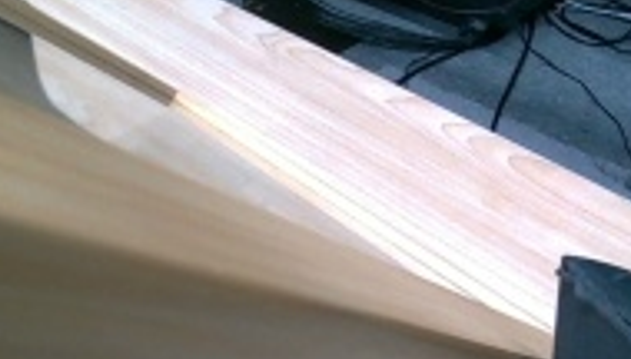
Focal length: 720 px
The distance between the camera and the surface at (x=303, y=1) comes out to 5.9 feet.
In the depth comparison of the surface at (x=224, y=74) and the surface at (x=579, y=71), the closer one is the surface at (x=224, y=74).
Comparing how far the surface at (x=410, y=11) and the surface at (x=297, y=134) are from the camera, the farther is the surface at (x=410, y=11).
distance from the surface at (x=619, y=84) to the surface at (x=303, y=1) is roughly 2.5 feet
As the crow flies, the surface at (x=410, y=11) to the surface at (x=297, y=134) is 4.6 feet.
